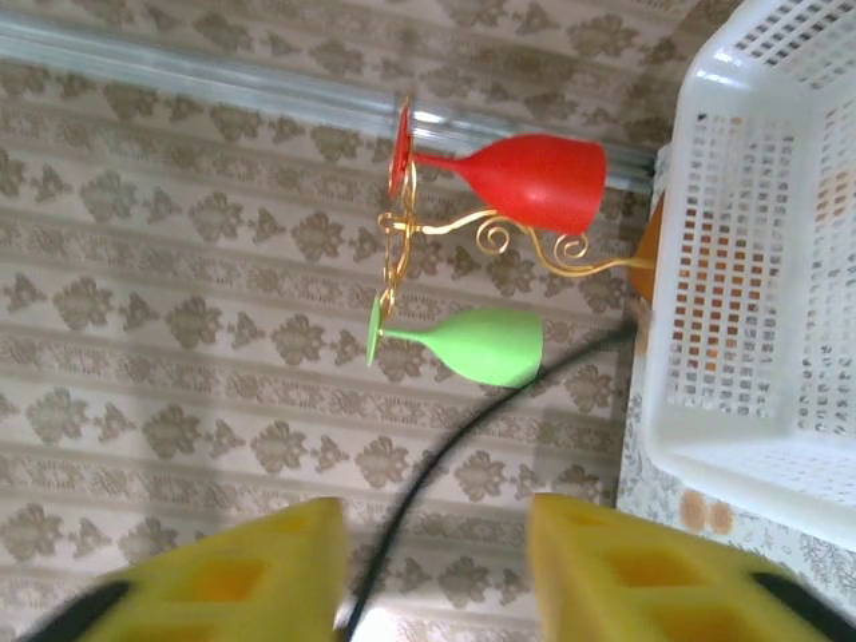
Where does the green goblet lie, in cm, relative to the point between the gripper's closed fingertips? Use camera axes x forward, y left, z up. (42.7, -5.8, 0.9)
